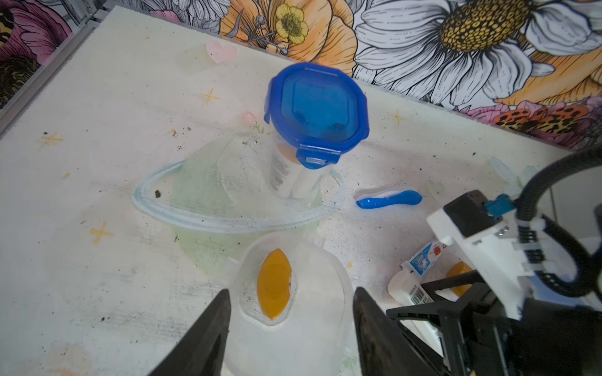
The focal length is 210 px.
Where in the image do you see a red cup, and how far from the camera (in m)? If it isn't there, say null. null
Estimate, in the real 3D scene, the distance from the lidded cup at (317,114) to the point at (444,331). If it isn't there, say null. approximately 0.20 meters
